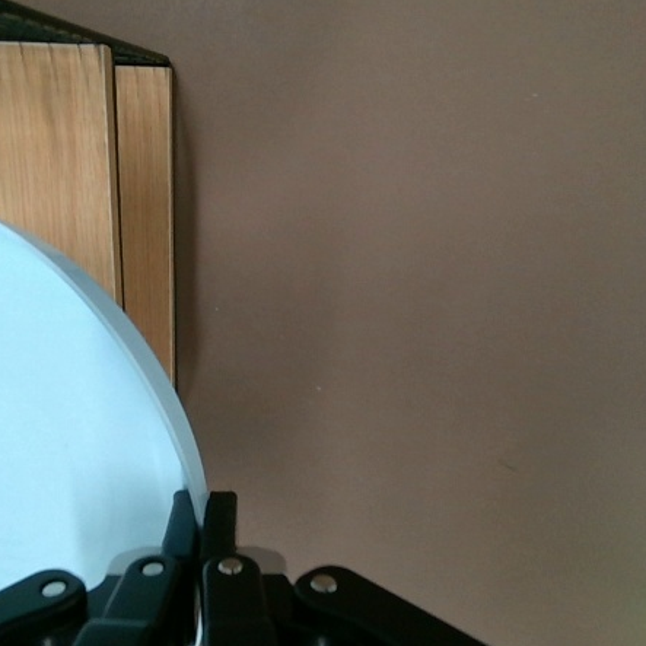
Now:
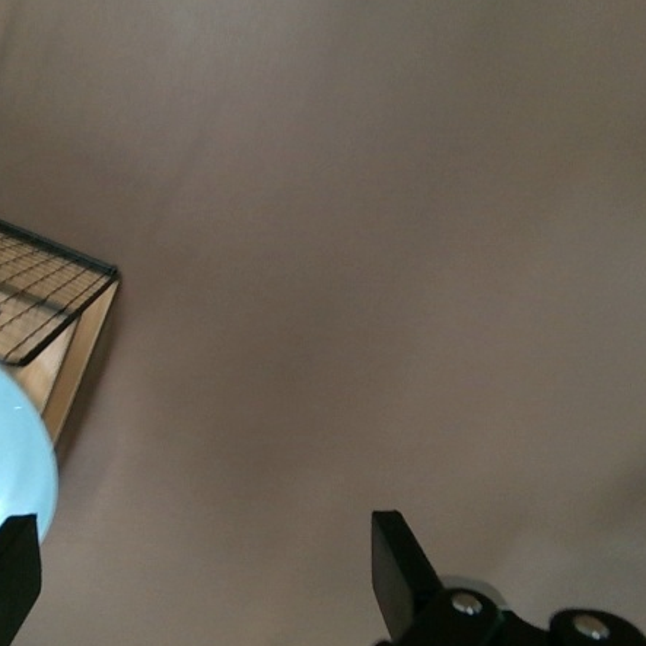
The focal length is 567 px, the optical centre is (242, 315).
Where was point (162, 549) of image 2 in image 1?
[337, 392]
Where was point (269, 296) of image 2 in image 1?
[363, 18]
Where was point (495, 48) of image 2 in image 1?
out of view
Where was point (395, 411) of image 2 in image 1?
[586, 116]
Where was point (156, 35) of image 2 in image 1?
out of view
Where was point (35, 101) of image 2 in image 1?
out of view
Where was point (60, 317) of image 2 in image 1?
[83, 46]
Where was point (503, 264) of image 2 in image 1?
out of view
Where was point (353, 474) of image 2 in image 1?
[550, 224]
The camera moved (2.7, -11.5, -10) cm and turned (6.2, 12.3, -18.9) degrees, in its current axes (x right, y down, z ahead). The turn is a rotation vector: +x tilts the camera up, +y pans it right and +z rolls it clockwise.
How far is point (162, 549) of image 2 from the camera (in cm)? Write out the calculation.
In image 1: (337, 392)
Lens distortion: small
Corrected for the turn = (337, 392) rotated by (-6.2, -12.3, 18.9) degrees = (177, 461)
Parallax in y = 461 - 549 = -88 px
Pixels from centre = 461 - 315 = 146 px
Depth = (focal length · move down - pixels from centre · move ahead) / parallax = (567 · (-11.5) - 146 · (-10)) / (-88) = (-6520.5 - (-1460)) / (-88) = -5060.5 / (-88) = 57.5 cm
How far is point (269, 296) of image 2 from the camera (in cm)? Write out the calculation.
In image 1: (363, 18)
Lens distortion: small
Corrected for the turn = (363, 18) rotated by (-6.2, -12.3, 18.9) degrees = (311, 131)
Parallax in y = 131 - 296 = -165 px
Pixels from centre = 131 - 315 = -184 px
Depth = (focal length · move down - pixels from centre · move ahead) / parallax = (567 · (-11.5) - (-184) · (-10)) / (-165) = (-6520.5 - 1840) / (-165) = -8360.5 / (-165) = 50.7 cm
